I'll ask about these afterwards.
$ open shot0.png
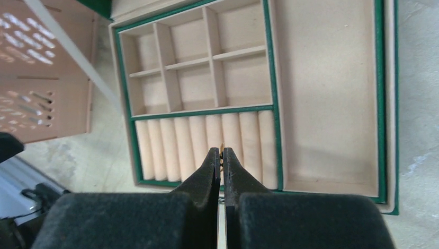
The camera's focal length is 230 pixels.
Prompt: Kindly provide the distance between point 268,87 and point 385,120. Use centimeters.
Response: Just about 8.1 cm.

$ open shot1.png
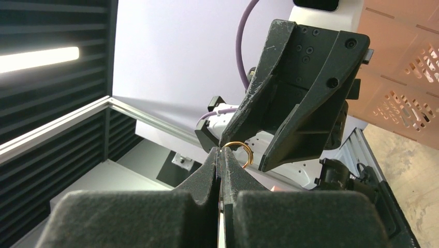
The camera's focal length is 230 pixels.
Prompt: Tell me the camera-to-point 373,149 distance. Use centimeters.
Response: It's about 60.4 cm away.

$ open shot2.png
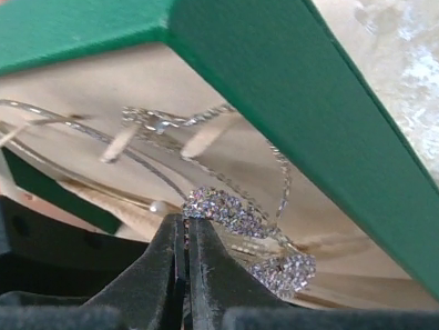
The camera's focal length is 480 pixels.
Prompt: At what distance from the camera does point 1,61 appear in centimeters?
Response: It's roughly 11.1 cm from the lens.

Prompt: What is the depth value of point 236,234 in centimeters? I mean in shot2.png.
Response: 15.7 cm, roughly.

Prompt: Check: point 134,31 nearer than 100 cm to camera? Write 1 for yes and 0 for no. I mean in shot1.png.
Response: 1

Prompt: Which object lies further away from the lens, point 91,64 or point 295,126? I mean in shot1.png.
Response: Point 91,64 is deeper.

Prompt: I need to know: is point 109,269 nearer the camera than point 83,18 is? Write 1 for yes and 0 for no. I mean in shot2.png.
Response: 0

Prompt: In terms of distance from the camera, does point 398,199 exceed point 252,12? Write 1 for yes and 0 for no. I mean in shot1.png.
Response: 0

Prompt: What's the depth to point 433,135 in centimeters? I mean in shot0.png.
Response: 17.3 cm, roughly.

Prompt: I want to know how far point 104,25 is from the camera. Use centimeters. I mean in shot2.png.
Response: Depth: 8.2 cm.

